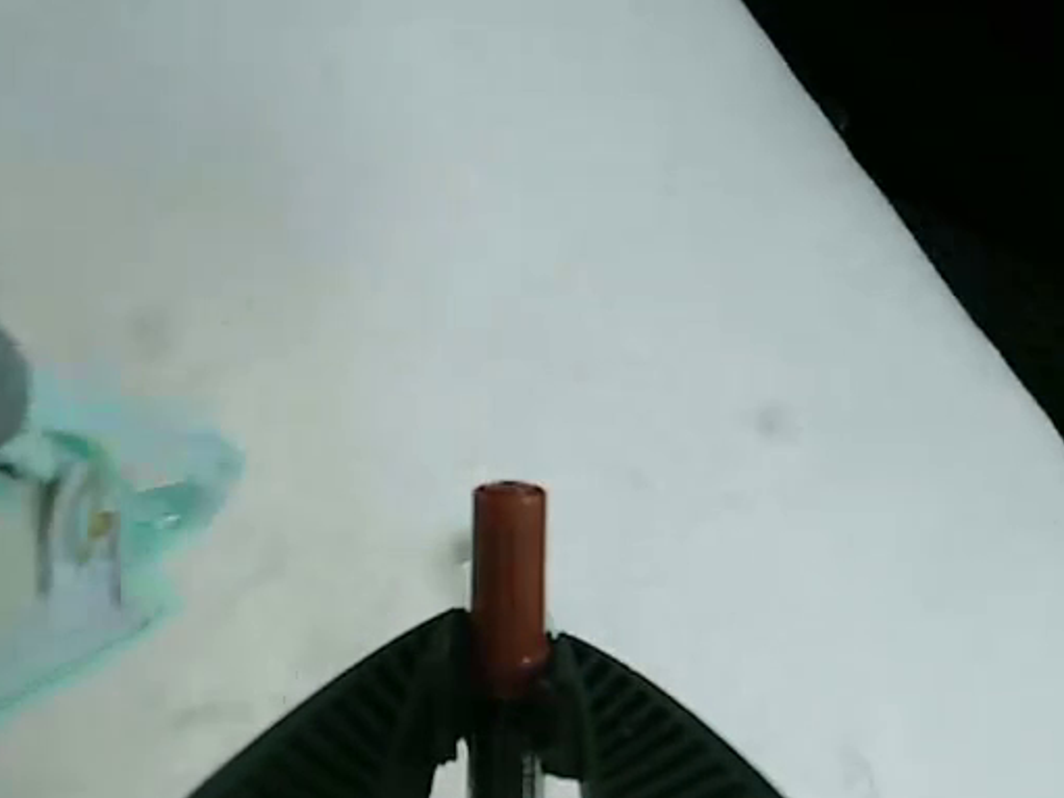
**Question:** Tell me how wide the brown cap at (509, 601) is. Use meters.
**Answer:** 0.010

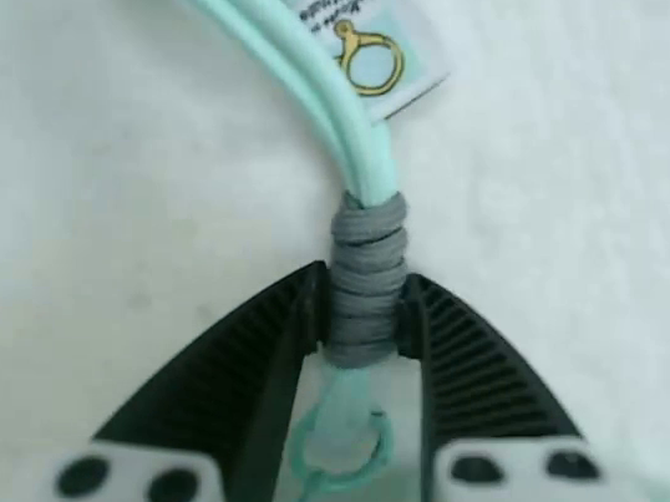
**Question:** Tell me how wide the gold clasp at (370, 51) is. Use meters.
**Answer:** 0.013

